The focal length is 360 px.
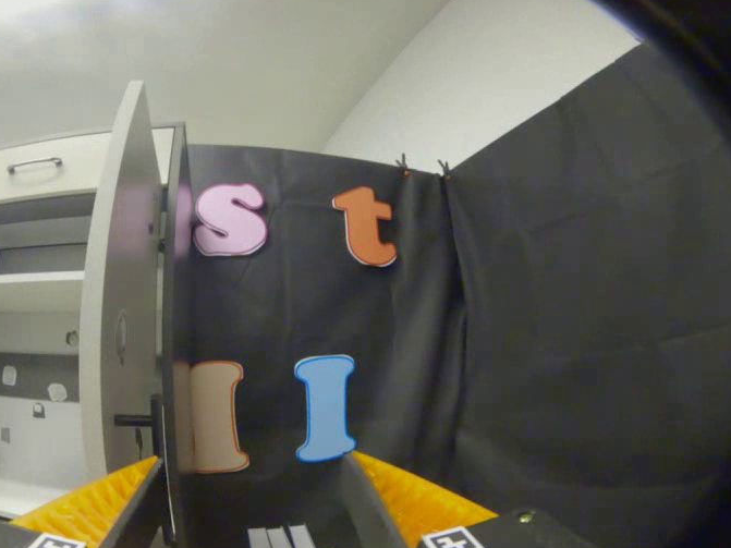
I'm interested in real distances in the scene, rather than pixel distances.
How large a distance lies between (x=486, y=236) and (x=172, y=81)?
5.945 feet

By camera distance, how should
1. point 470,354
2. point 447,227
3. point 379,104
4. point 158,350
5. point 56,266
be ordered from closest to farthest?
point 158,350
point 56,266
point 470,354
point 447,227
point 379,104

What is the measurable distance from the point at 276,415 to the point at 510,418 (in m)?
0.592

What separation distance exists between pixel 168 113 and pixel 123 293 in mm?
2095

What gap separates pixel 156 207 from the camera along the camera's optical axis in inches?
16.18

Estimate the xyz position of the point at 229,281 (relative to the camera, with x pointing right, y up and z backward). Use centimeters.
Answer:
(-32.9, -1.8, -79.5)

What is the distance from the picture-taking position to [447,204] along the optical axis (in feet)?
3.747

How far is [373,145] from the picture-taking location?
5.901 feet

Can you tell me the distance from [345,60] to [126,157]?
191.8 cm

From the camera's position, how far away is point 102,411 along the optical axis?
0.492 ft

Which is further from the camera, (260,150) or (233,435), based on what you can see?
(260,150)

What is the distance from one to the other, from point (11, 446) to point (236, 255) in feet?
2.564

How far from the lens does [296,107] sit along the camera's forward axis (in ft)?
6.488

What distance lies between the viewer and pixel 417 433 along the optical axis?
2.746ft

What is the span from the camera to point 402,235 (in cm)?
104.0

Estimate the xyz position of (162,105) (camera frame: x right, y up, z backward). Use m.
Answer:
(-1.084, 1.217, -1.608)

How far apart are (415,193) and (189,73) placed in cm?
147.2

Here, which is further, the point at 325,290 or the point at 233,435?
the point at 325,290

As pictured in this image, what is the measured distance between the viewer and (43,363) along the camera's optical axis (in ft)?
1.526

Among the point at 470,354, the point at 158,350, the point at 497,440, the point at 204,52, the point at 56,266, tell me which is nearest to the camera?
the point at 158,350

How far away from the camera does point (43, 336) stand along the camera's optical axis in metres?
0.484

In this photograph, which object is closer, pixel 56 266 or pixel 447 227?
pixel 56 266

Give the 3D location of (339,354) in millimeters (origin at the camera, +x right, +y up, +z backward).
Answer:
(-60, -227, -846)
